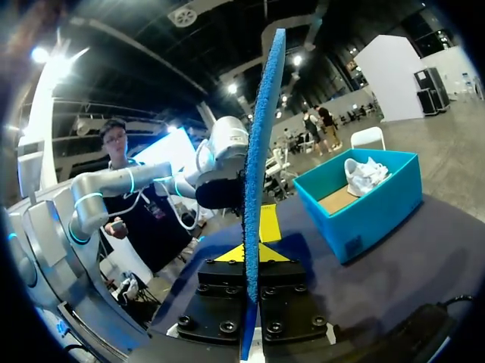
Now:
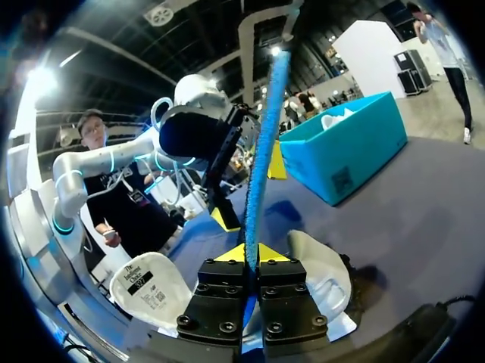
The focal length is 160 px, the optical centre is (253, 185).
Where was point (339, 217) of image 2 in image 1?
[345, 275]
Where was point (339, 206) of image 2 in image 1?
[347, 265]
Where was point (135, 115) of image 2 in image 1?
[154, 112]
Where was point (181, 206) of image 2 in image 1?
[193, 209]
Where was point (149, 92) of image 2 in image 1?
[170, 91]
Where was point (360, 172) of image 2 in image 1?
[371, 238]
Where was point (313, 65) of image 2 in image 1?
[334, 76]
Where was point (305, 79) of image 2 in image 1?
[326, 90]
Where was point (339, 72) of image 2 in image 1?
[359, 85]
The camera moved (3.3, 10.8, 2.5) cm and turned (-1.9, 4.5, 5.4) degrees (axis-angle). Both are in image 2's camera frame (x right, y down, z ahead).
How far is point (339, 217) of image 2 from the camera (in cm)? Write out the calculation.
Match in image 1: (345, 275)
Lens distortion: too large to triangulate
Depth ≈ 25.4 cm
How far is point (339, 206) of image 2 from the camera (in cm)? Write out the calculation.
Match in image 1: (347, 265)
Lens distortion: too large to triangulate
Depth ≈ 27.5 cm
